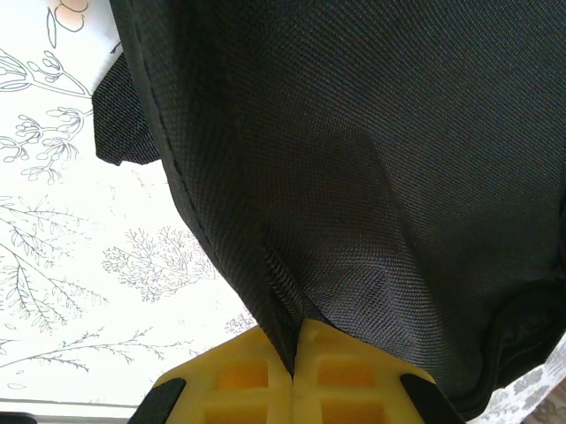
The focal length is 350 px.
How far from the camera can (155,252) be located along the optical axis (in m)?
0.192

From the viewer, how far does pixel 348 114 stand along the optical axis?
152mm

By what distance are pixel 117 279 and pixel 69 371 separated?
0.231 ft

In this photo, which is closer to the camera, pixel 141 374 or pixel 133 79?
pixel 133 79

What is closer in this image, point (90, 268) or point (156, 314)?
point (90, 268)

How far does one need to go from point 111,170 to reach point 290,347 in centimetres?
13.2

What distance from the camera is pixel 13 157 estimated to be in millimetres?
146

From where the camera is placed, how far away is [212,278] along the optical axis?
0.215 metres

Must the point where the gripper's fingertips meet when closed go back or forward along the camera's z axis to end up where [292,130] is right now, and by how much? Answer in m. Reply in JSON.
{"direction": "forward", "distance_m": 0.051}

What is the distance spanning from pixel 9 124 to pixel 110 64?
0.048 metres

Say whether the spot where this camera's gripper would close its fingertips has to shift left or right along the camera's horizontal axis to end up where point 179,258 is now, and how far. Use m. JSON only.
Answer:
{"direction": "left", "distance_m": 0.064}

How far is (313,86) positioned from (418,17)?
0.172ft

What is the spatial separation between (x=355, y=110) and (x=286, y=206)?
0.179ft

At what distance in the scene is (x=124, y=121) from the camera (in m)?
0.152

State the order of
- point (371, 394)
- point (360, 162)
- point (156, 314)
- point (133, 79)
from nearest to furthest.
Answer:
point (371, 394)
point (133, 79)
point (360, 162)
point (156, 314)

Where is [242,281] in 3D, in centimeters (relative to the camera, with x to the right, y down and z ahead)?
(-1.0, 1.5, 7.8)

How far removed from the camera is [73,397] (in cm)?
21.5

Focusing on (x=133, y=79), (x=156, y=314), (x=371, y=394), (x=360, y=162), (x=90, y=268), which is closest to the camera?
(x=371, y=394)

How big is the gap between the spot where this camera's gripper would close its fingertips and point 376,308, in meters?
0.059

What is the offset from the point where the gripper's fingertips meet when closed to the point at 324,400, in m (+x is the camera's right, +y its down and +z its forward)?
(0.005, -0.002, -0.035)

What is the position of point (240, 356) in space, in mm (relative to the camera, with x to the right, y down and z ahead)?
(-10, 31, 73)

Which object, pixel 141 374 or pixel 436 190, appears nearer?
pixel 436 190

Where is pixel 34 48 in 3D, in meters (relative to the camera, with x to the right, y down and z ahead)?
(-0.098, -0.064, 0.133)

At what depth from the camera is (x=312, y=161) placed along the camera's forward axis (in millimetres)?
146

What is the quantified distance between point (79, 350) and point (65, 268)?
2.30 inches

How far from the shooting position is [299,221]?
0.138m

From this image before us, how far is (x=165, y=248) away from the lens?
0.193 meters
